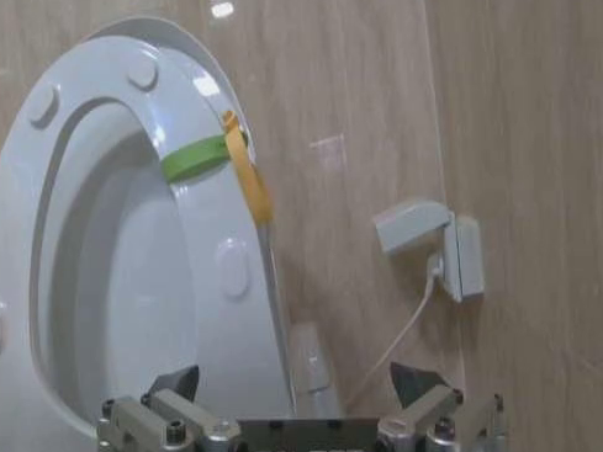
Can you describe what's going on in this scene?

The view looks at a white toilet with its seat lifted, next to a wall with a beige, wood-like finish. A green strap and a yellow-orange strip are attached to the seat, and a white fixture with a cord is mounted on the wall. Parts of a gripper show along the bottom edge.

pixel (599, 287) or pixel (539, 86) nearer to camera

Pixel (599, 287)

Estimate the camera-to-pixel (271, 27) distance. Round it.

28 inches

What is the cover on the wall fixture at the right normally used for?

It normally shields an electrical outlet from splashes.

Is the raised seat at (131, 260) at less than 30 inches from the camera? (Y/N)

Y

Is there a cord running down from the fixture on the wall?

Yes, a white cord hangs down from it.

